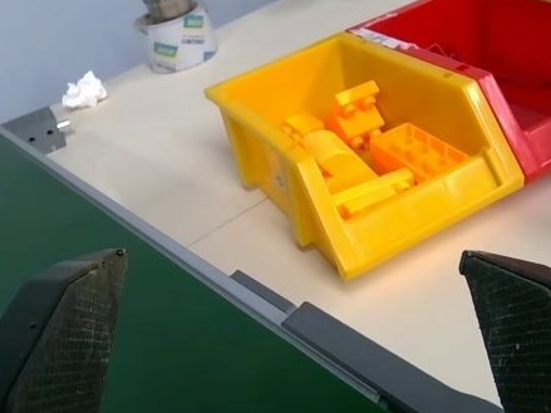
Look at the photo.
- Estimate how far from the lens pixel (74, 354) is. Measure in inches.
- 3 in or so.
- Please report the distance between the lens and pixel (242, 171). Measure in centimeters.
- It's roughly 37 cm from the lens.
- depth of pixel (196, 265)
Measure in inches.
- That's 9 in.
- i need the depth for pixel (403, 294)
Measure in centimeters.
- Pixel (403, 294) sits about 27 cm away.
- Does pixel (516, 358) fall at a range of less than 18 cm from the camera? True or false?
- true
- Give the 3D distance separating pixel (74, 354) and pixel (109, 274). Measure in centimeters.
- It comes to 2 cm.
